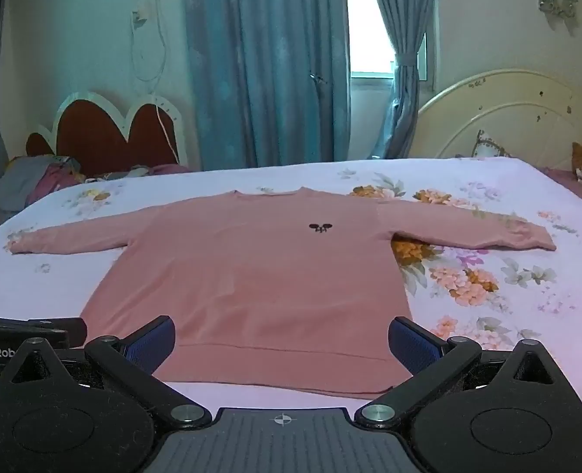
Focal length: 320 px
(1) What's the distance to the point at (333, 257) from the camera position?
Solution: I'd estimate 0.538 m.
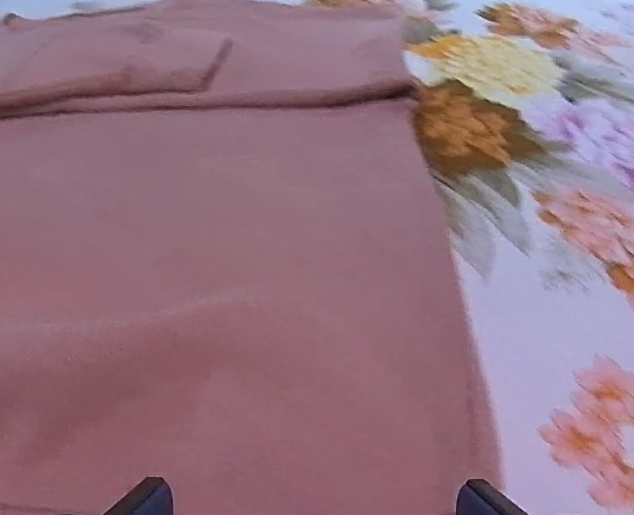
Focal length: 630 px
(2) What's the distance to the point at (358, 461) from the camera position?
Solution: I'd estimate 0.179 m.
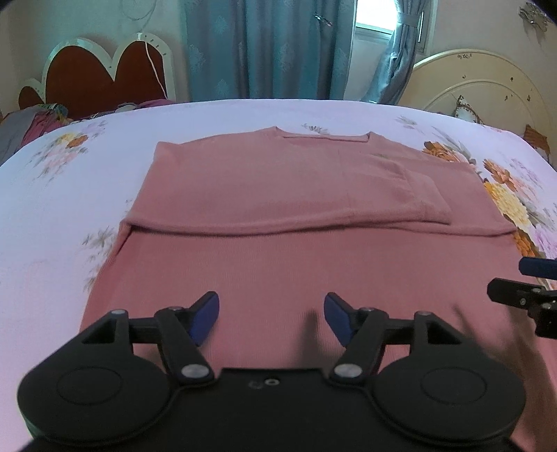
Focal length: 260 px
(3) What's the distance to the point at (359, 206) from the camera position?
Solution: I'd estimate 0.267 m.
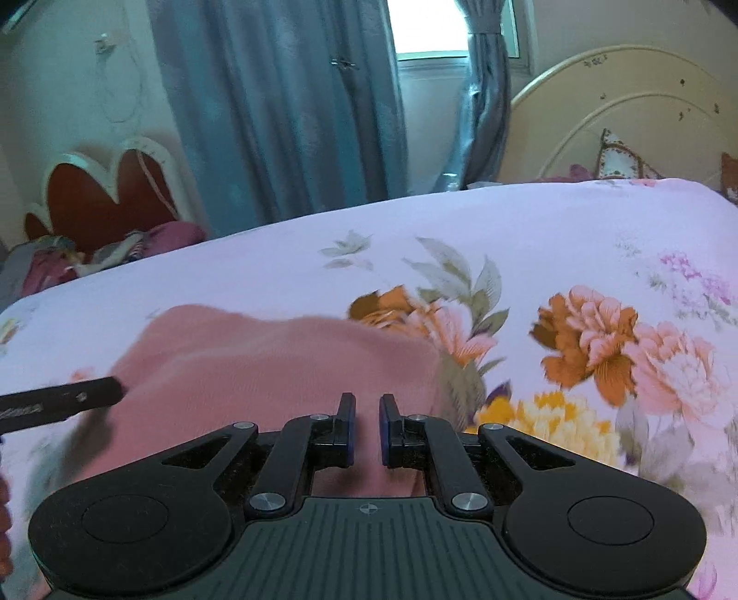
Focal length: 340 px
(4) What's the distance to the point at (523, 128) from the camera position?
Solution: I'd estimate 0.996 m.
